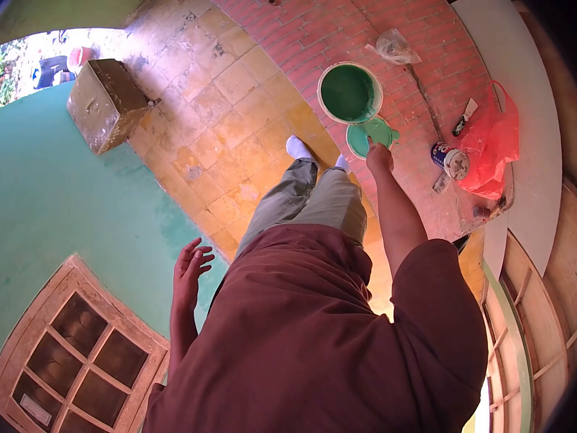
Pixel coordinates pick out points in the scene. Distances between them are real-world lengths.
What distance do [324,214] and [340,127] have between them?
1.236 feet

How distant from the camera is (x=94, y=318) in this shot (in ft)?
2.28

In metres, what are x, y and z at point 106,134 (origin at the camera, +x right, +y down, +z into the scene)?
(-1.064, -0.515, 0.924)

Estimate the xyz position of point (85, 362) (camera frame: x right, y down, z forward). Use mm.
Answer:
(-912, 670, 509)

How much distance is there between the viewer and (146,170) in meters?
1.35

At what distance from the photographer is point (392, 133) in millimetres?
727

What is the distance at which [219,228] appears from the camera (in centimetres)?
156.8

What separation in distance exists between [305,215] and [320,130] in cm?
71.6

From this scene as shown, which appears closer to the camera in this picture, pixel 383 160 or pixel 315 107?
pixel 383 160

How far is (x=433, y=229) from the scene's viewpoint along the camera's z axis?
89.2 cm

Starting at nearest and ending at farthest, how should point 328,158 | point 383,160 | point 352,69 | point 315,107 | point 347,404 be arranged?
point 347,404, point 383,160, point 315,107, point 352,69, point 328,158

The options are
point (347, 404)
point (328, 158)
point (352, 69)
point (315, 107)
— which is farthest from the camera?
point (328, 158)

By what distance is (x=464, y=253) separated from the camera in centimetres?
125.7

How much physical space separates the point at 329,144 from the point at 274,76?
472 mm

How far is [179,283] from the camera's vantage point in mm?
373

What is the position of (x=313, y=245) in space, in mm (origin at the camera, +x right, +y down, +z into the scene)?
(50, 58, 441)

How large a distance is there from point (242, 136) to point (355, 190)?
0.81 metres

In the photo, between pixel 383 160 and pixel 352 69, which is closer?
pixel 383 160

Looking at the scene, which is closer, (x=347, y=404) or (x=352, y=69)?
(x=347, y=404)

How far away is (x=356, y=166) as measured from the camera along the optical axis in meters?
0.81

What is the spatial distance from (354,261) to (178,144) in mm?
1328

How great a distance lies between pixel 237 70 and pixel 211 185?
0.76 metres

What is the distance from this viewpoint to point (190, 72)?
100.2cm
